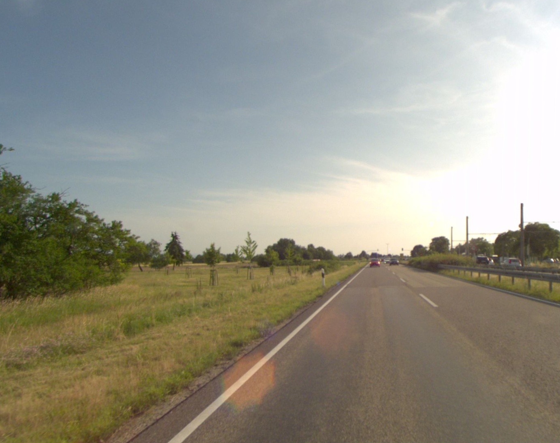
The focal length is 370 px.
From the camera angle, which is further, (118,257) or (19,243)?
(118,257)

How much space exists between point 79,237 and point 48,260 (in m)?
5.40

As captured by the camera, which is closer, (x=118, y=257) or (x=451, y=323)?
(x=451, y=323)

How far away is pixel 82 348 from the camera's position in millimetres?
9537

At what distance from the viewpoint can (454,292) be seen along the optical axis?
1487cm

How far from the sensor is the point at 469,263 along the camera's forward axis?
33.3 meters

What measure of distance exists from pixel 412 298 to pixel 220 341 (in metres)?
8.26

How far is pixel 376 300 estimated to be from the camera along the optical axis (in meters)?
13.8

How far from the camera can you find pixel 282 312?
12115 millimetres

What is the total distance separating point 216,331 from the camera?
30.8ft

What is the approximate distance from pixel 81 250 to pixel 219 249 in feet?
47.6

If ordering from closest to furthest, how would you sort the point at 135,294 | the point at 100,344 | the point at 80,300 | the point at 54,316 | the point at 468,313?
the point at 468,313
the point at 100,344
the point at 54,316
the point at 80,300
the point at 135,294

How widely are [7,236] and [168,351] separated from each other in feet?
52.5

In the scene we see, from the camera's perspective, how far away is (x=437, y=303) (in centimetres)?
1166

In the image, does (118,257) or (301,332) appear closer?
(301,332)

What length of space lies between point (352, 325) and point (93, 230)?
20.2 meters

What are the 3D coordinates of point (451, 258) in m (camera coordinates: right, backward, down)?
(17.51, -34.46, 3.56)

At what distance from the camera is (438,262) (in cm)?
3475

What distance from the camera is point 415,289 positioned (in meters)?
17.0

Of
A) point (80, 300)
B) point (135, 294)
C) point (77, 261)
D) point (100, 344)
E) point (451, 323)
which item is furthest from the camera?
point (135, 294)

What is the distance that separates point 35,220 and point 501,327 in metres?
20.5

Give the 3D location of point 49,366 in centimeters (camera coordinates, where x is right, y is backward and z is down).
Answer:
(-452, -882, 305)

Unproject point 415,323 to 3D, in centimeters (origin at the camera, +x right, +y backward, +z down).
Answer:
(336, -842, 249)
